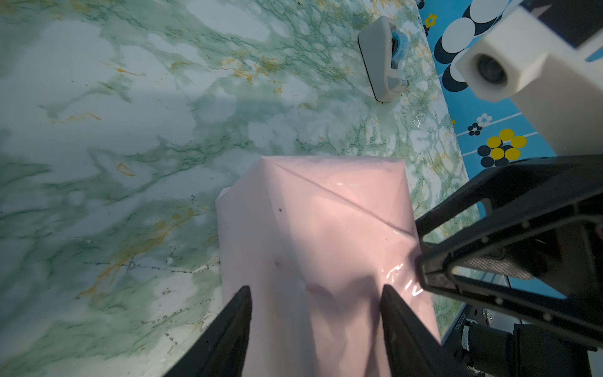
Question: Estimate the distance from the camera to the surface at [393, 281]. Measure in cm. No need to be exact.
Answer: 10

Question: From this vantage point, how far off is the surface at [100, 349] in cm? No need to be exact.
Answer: 13

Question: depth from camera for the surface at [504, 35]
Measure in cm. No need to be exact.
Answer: 10

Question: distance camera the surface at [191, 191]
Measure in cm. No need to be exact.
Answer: 17

